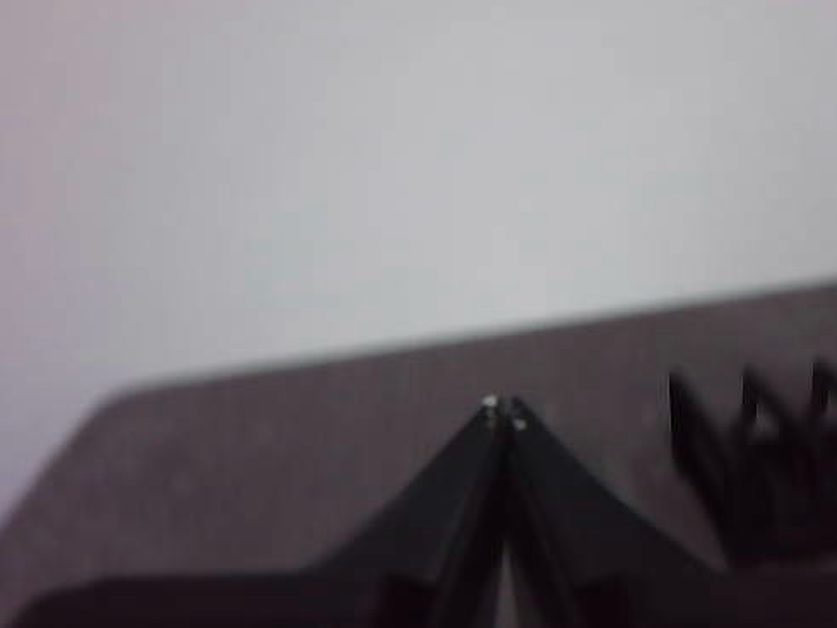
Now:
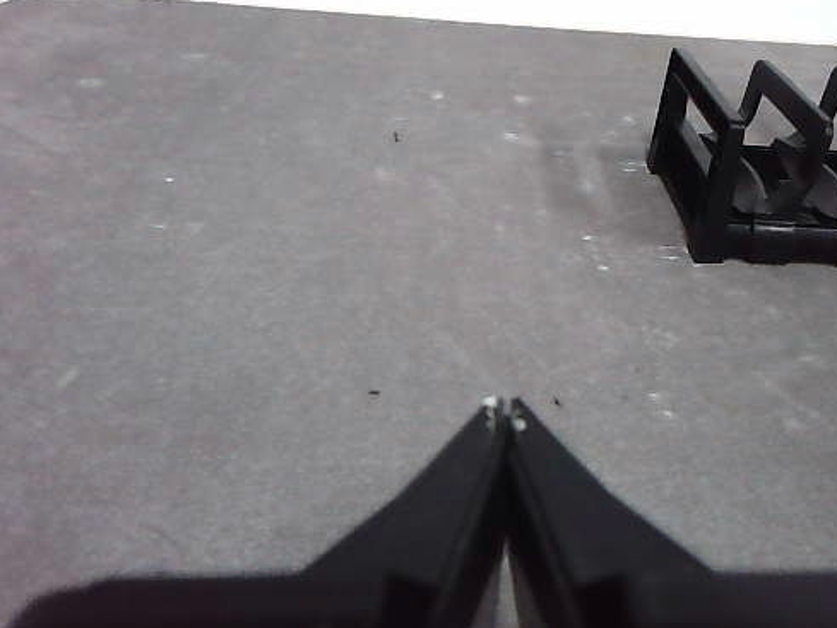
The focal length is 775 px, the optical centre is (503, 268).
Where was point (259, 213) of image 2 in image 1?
hidden
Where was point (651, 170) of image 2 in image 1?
[677, 472]
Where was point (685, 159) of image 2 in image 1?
[702, 472]
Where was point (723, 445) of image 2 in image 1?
out of view
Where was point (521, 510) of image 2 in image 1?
on the gripper
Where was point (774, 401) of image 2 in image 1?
out of view
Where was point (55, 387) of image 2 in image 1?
out of view
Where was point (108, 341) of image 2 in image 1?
out of view
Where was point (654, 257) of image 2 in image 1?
hidden
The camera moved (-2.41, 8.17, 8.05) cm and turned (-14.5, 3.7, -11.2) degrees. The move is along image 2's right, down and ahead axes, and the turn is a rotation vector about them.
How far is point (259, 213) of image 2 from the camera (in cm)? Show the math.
Same point in image 1: hidden, so can't triangulate
Estimated depth ≈ 40.5 cm
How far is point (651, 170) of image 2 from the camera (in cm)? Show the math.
Same point in image 1: (677, 472)
Lens distortion: small
Corrected for the turn = (677, 472) rotated by (14.5, -3.7, 11.2) degrees = (598, 295)
Parallax in y = 295 - 170 = 125 px
Pixels from centre = 295 - 268 = 27 px
Depth = (focal length * move down - pixels from centre * move ahead) / parallax = (775 * 8.17 - 27 * 8.05) / 125 = (6331.75 - 217.35) / 125 = 6114.4 / 125 = 48.9 cm
